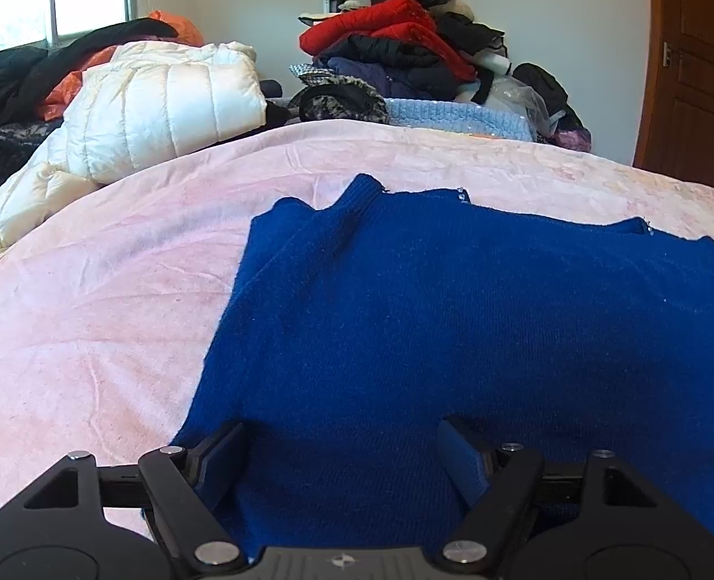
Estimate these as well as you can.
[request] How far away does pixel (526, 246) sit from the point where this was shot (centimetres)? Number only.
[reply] 25.2
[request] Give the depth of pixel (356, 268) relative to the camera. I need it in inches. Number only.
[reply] 8.8
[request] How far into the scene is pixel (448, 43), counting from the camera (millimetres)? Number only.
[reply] 1514
